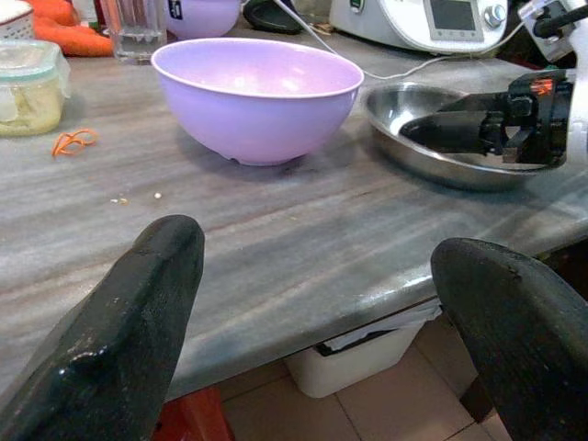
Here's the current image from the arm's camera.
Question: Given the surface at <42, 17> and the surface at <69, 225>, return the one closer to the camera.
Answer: the surface at <69, 225>

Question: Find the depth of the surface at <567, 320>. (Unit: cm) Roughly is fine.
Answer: about 6 cm

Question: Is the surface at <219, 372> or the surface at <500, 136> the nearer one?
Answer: the surface at <219, 372>

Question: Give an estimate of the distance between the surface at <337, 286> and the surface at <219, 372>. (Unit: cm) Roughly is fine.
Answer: about 7 cm

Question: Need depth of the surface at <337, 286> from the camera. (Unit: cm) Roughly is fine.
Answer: about 19 cm

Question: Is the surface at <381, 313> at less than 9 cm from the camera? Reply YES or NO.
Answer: NO

